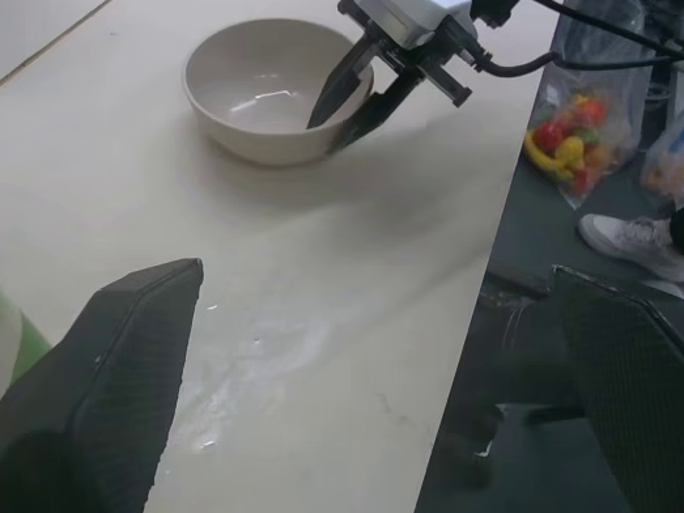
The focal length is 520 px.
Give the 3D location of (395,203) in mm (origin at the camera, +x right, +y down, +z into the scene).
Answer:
(37, -37, 359)

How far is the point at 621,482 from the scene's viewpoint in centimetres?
7.6

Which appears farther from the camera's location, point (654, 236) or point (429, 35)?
point (654, 236)

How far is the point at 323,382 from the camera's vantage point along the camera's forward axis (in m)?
0.293

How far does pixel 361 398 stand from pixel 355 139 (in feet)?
0.571

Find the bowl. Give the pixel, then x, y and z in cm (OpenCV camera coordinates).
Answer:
[267,85], at (-5.8, -13.2, 39.6)

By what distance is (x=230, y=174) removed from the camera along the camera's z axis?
35.8 cm

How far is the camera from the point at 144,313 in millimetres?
73

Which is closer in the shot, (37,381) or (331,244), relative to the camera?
(37,381)

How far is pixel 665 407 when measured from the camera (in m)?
0.069

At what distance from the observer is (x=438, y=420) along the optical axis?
288 millimetres

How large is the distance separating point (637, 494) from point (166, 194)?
32.7cm

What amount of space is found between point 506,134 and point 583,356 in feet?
1.131

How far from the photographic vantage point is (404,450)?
0.910 ft

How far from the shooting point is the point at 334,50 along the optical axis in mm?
374

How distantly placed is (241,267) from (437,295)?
0.409 ft

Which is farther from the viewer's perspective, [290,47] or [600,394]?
[290,47]

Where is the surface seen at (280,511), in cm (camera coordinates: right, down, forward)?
(-3.1, 12.6, 25.7)
